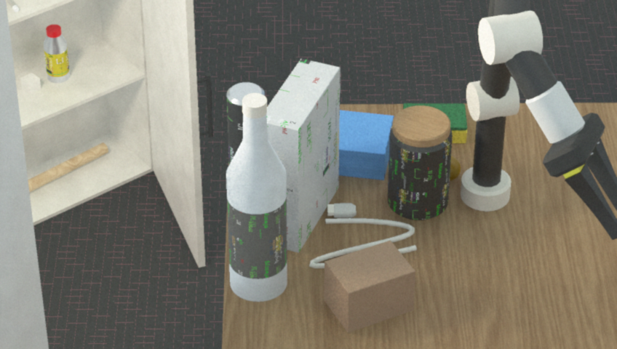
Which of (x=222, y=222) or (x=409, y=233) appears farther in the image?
(x=222, y=222)

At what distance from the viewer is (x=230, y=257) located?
2.37m

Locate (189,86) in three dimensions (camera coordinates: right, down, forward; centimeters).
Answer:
(-21.9, -16.2, 334.1)

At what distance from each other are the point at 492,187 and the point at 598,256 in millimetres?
176

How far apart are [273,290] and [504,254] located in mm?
326

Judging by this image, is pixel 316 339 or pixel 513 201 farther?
pixel 513 201

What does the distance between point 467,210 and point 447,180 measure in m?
0.07

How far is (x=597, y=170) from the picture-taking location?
208.3 centimetres

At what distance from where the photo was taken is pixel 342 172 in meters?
2.59

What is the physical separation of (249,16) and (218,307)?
1.02 m

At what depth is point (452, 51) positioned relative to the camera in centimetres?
421.4

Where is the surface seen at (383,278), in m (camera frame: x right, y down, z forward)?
(0.096, 0.133, 2.317)

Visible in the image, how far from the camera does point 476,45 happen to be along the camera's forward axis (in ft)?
13.89

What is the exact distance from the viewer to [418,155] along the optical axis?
2436 millimetres

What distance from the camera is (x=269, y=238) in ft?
7.62

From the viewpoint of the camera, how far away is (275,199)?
2288 millimetres

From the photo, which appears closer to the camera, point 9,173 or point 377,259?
point 377,259
